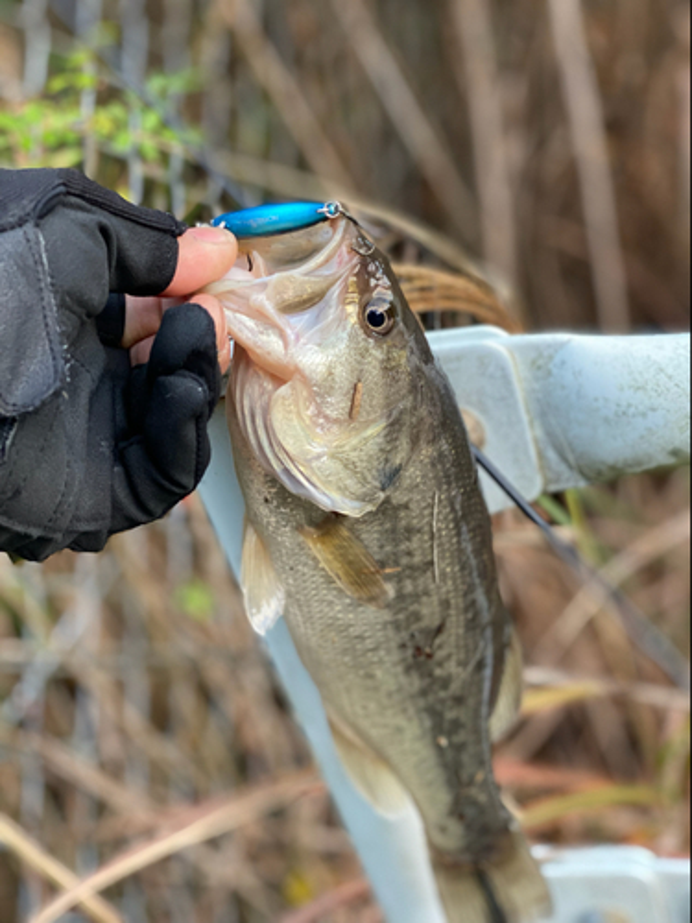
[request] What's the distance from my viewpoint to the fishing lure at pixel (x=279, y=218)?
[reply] Around 41.3 centimetres.
